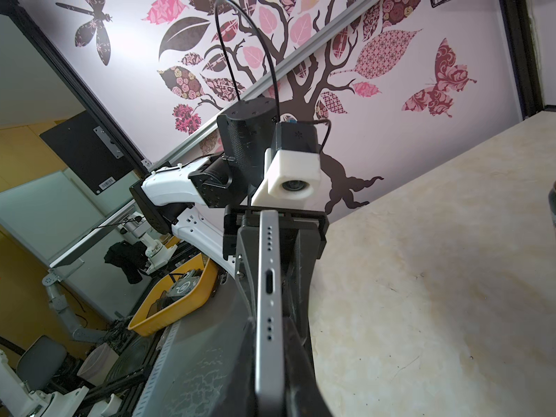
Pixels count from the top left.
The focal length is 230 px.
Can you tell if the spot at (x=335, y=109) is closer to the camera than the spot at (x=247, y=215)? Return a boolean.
false

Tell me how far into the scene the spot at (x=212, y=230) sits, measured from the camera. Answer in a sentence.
The spot at (x=212, y=230) sits about 0.503 metres away.

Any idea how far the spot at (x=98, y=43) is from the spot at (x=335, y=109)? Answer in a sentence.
That's roughly 0.679 metres.

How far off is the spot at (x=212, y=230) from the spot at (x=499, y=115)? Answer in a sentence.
I get 0.846 metres.

